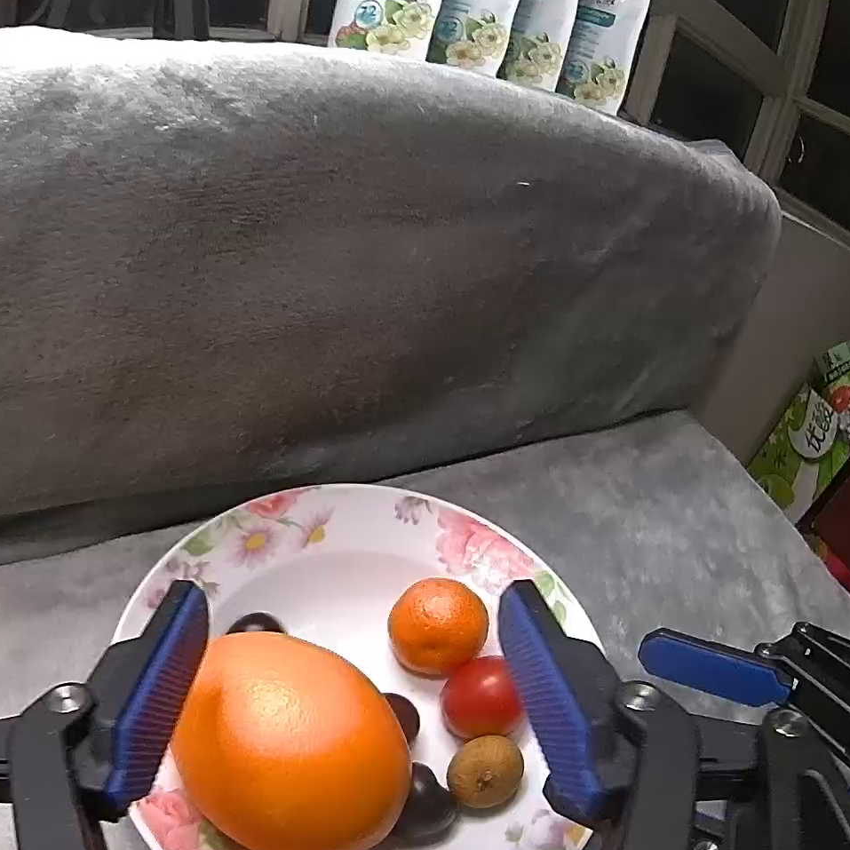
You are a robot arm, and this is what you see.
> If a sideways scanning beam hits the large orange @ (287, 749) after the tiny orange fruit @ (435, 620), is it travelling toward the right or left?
Left.
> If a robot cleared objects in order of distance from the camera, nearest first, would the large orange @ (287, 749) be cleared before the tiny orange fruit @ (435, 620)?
Yes.
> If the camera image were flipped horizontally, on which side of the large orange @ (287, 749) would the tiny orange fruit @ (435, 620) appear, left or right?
Left.
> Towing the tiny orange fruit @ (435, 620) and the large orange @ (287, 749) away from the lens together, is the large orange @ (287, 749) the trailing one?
Yes.
